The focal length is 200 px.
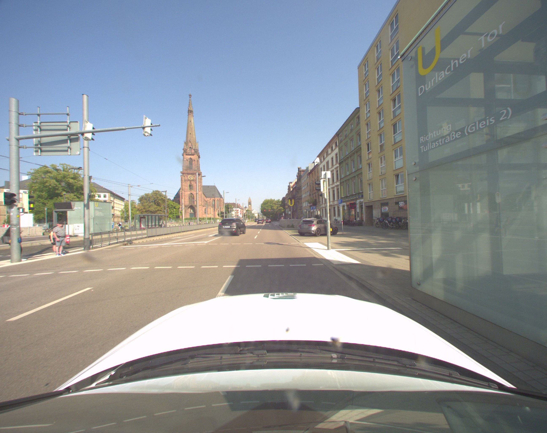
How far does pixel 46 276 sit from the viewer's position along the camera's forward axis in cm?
589

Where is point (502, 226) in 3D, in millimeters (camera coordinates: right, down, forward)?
(2371, 122, 2154)

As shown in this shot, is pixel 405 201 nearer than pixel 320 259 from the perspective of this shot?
Yes

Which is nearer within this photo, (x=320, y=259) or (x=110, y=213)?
(x=320, y=259)

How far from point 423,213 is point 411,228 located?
33cm

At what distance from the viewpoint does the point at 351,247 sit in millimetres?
9970

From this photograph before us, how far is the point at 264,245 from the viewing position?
11.6m

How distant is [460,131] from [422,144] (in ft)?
1.94

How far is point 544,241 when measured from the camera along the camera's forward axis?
1830 mm

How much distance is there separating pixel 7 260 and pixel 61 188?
245ft

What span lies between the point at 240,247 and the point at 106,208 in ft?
89.3

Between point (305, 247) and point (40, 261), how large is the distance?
11851mm

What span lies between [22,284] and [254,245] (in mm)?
8204

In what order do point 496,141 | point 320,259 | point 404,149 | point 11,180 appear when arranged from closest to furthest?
point 496,141 → point 404,149 → point 320,259 → point 11,180

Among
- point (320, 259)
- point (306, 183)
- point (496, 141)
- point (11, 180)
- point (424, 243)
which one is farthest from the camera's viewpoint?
point (306, 183)

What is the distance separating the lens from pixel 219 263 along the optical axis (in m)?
6.76

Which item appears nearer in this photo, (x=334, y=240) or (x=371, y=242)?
(x=371, y=242)

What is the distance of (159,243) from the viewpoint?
49.0 ft

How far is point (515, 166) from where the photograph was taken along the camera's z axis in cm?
203

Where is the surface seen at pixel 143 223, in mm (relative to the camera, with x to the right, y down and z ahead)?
(-22688, 1423, 34679)

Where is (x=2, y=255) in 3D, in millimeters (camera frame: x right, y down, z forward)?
(-16243, 2329, 12115)

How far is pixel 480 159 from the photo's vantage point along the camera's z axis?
2337 mm

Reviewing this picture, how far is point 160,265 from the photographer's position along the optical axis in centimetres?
654
